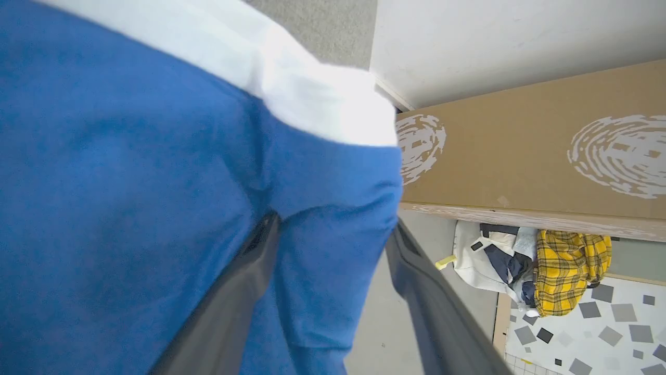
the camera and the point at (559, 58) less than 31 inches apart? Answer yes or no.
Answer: Yes
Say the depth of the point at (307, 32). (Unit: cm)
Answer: 14.9 centimeters
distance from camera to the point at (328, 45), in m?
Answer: 0.160 meters
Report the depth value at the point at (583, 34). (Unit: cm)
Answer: 37.0 centimeters
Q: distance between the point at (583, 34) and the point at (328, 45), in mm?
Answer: 466 millimeters
